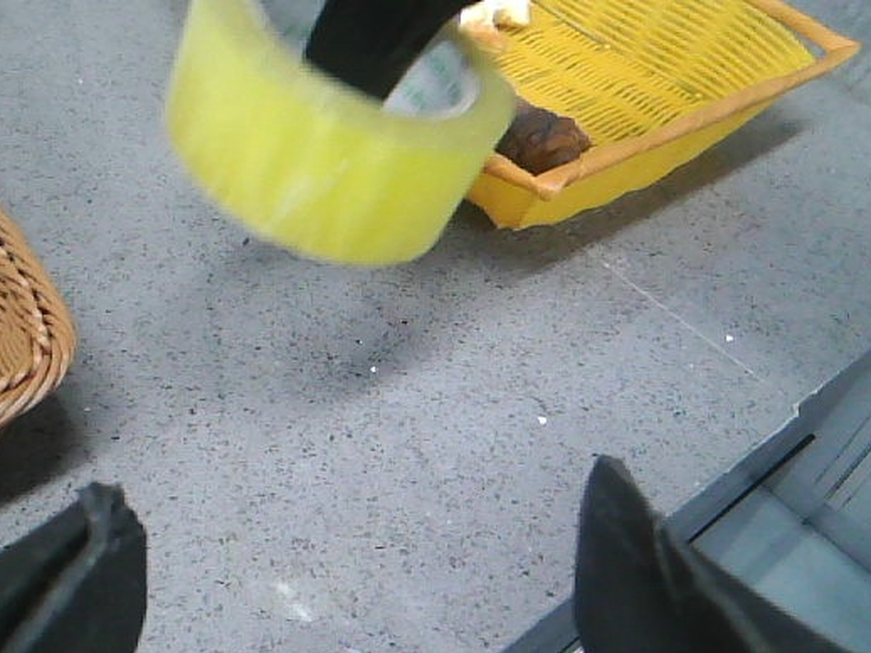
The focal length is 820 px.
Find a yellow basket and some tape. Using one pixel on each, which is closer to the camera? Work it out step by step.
Yellow basket: at (658, 76), depth ~ 57.5 cm
Tape: at (348, 177), depth ~ 24.6 cm
Depths: 24.6 < 57.5
Closer: tape
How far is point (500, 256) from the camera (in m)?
0.45
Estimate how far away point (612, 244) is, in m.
0.46
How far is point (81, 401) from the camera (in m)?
0.36
